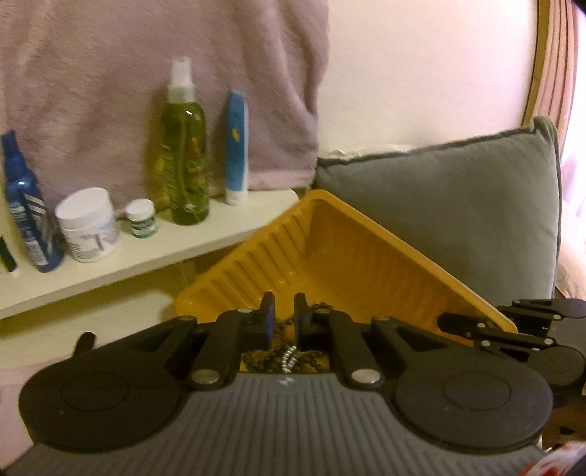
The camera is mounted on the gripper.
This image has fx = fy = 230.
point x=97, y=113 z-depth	15.6 centimeters
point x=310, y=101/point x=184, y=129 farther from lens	Point x=310, y=101
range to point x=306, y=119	28.4 centimeters
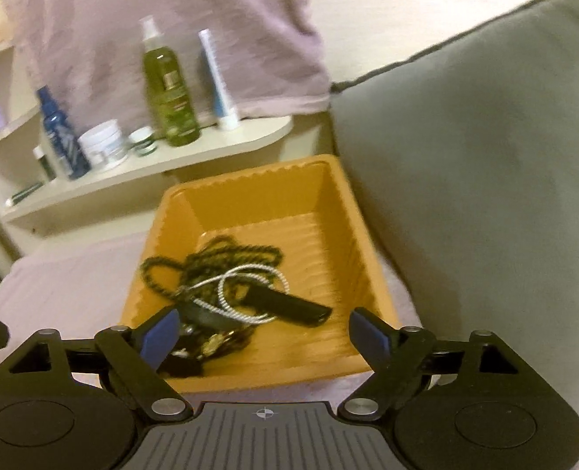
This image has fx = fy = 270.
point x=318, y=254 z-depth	30.4 centimeters
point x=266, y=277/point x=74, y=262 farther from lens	Point x=74, y=262
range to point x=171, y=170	33.8 centimeters
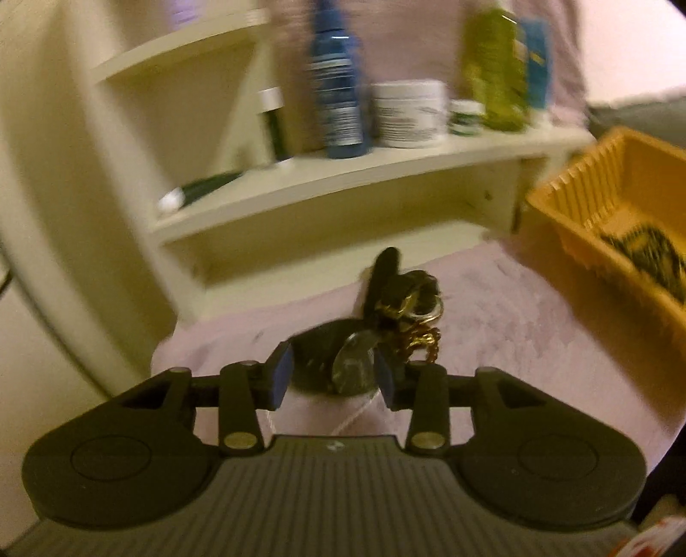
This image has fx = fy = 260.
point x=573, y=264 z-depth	19.3 centimeters
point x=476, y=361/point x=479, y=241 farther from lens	Point x=479, y=241
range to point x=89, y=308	23.9 centimeters
